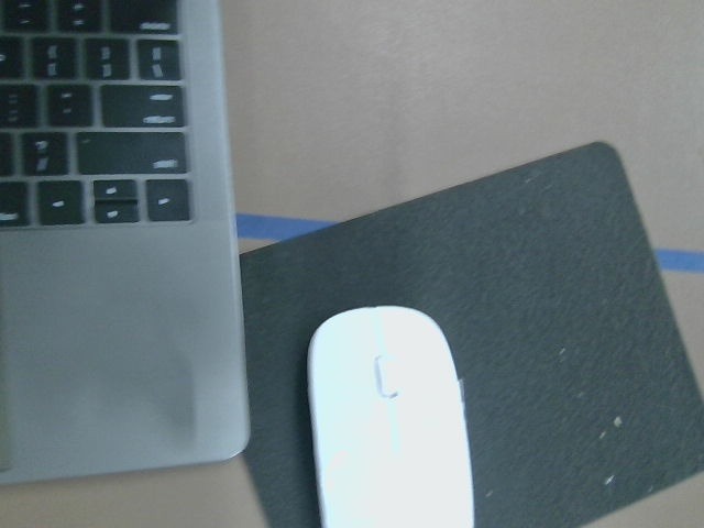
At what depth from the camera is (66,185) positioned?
194 mm

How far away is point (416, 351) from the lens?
212 millimetres

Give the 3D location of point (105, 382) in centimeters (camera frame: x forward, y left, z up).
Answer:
(19.4, 9.4, -4.4)

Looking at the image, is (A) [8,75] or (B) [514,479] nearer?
(A) [8,75]

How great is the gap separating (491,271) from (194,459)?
146 millimetres

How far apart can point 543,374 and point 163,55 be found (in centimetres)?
21.0

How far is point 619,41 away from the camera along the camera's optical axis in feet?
0.800

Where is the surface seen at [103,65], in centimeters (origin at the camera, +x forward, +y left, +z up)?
(19.8, 9.7, 7.8)

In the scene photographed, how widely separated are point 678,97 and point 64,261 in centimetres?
28.5

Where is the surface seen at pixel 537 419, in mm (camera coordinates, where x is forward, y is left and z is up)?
(227, -82, -68)

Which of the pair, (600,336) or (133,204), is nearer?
(133,204)

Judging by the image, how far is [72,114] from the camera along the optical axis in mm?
196

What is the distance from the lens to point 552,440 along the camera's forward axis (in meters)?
0.227

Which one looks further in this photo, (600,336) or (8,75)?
(600,336)

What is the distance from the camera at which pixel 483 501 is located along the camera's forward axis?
0.222 meters

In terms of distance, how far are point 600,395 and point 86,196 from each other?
23.4cm

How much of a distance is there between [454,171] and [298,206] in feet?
0.235

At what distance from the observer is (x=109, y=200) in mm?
196

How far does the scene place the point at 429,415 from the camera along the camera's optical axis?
21.0 centimetres

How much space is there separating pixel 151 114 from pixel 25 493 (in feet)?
0.500

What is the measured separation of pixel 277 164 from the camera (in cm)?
21.6
